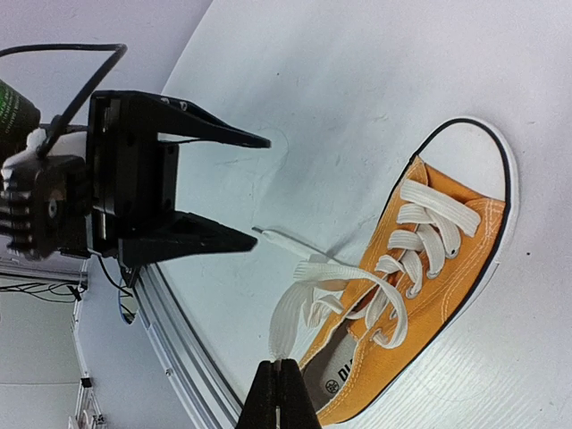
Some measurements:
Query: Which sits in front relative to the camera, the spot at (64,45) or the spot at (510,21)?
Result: The spot at (510,21).
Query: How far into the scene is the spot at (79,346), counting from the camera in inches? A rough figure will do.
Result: Approx. 29 in.
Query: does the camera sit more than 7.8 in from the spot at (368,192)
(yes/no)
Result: Yes.
